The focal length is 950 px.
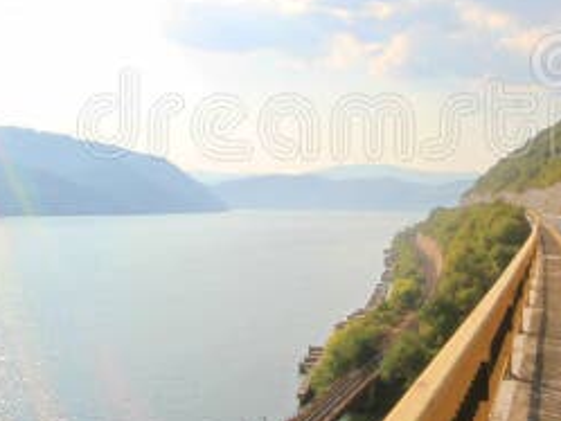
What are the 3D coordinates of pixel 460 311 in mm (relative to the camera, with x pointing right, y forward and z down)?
(9421, 49214, 5202)

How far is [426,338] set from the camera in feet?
164

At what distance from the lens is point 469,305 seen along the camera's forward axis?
159 ft

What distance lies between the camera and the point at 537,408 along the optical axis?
8272 millimetres

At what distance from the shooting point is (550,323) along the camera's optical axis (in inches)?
557

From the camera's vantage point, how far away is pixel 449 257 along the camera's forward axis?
6911 cm

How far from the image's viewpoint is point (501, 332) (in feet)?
32.5

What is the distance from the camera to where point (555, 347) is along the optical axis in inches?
465

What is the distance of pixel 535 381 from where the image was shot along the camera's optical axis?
31.2 feet

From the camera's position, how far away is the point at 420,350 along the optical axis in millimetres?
49920

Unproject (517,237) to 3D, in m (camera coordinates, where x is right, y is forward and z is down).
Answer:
(14.61, 57.55, 1.69)

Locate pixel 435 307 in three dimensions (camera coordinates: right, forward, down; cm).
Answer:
(876, 5305, 533)
